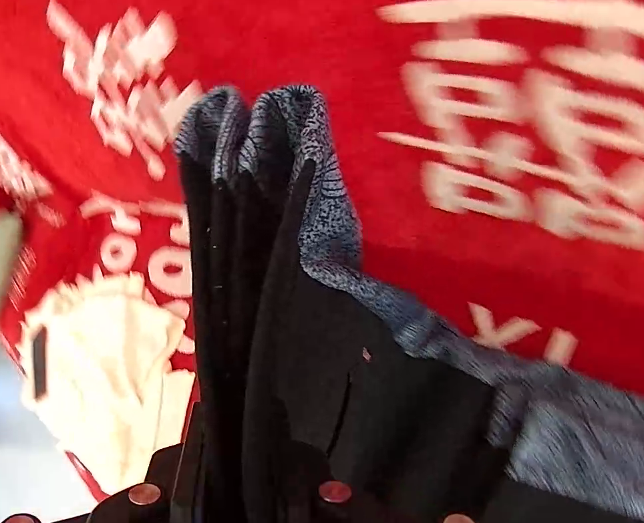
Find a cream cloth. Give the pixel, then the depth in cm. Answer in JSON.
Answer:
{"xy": [112, 370], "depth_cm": 51.0}

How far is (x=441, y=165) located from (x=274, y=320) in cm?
16.9

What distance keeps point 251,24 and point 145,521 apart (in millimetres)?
254

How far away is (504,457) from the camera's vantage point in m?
0.254

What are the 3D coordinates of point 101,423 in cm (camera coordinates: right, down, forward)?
(-30.6, 22.8, 48.8)

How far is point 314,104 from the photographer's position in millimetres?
133

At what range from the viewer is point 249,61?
24.7cm

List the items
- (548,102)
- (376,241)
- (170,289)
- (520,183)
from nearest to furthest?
(548,102), (520,183), (376,241), (170,289)

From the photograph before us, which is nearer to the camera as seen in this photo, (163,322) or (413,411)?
(413,411)

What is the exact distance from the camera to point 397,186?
0.266m

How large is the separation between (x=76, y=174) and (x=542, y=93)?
2.010ft

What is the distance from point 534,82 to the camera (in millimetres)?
156

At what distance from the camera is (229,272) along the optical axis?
0.348ft

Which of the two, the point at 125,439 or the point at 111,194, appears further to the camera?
the point at 111,194

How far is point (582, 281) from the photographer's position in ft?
0.783

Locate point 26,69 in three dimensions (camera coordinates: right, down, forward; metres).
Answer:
(-0.329, -0.245, 0.357)

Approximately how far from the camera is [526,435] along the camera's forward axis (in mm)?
252

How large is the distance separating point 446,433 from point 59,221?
0.981 metres
